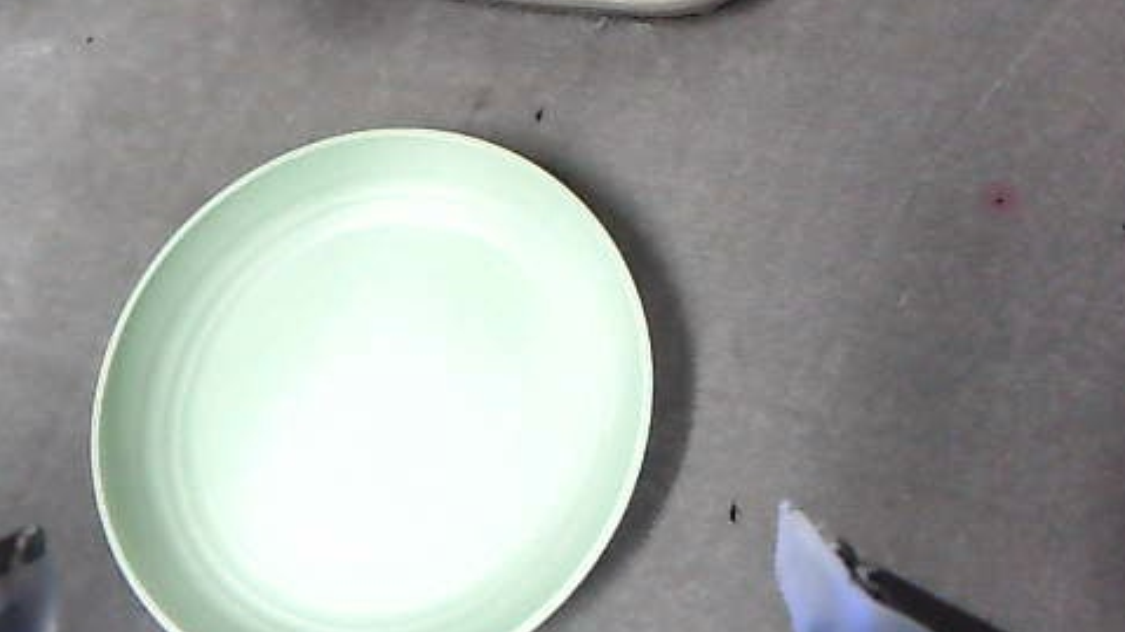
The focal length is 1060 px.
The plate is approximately 0.196 meters in width.
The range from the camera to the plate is 0.373 meters.
